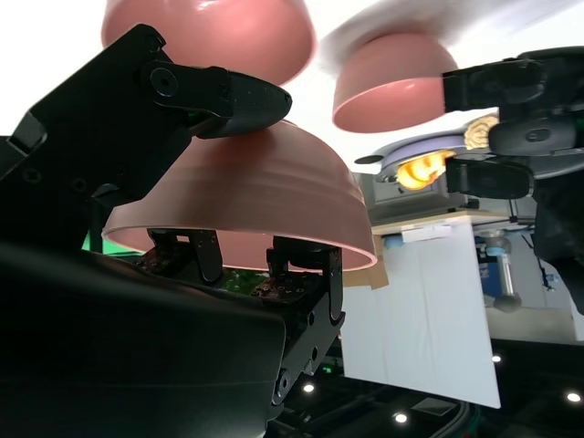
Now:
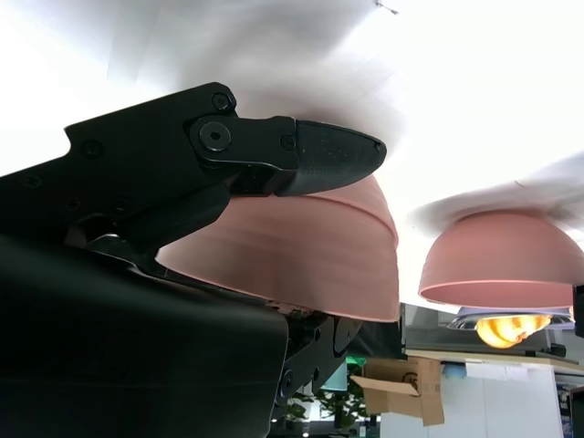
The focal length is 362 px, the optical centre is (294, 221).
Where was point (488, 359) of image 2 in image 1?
[419, 223]
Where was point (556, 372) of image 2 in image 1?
[473, 224]
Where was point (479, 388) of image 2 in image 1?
[414, 251]
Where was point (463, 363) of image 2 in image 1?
[399, 233]
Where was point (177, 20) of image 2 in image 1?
out of view
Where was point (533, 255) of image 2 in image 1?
[413, 59]
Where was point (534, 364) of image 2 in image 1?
[455, 218]
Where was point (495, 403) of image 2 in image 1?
[428, 260]
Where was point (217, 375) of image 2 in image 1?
on the gripper
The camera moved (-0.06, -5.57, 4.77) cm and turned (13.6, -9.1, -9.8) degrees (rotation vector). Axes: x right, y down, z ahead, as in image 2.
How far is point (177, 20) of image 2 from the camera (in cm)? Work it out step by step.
Same point in image 1: out of view, so can't triangulate
Depth by eye ~ 12.2 cm
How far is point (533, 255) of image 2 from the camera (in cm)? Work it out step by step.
Same point in image 1: (413, 59)
Lens distortion: small
Corrected for the turn = (413, 59) rotated by (-13.6, 9.1, 9.8) degrees = (489, 173)
Disparity in y = 173 - 255 = -82 px
Pixels from centre = 173 - 221 = -48 px
Depth = (focal length * move down - pixels from centre * move ahead) / disparity = (362 * (-5.57) - (-48) * 4.77) / (-82) = (-2016.34 - (-228.96)) / (-82) = -1787.38 / (-82) = 21.8 cm
